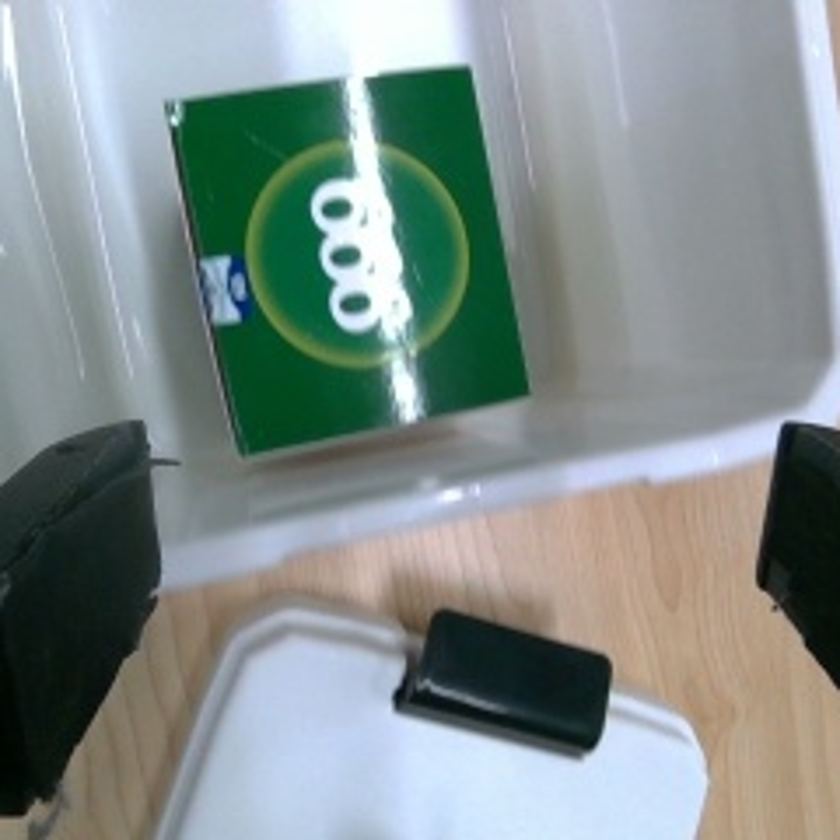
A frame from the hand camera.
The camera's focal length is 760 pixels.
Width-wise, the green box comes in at 7 centimetres.
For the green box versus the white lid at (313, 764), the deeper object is the white lid.
